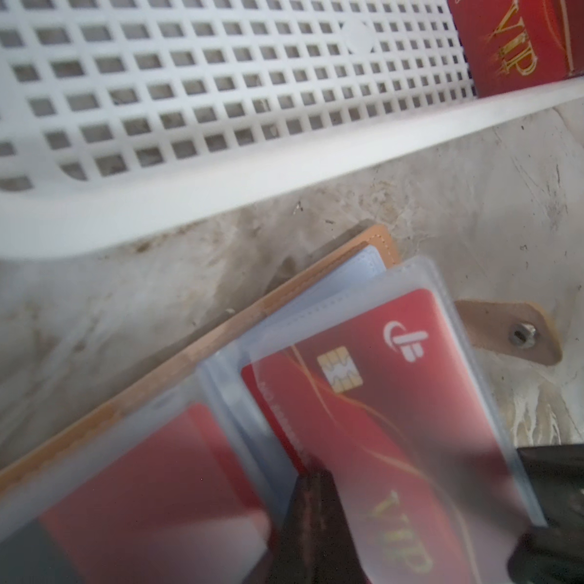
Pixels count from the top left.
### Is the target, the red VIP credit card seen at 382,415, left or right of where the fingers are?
right

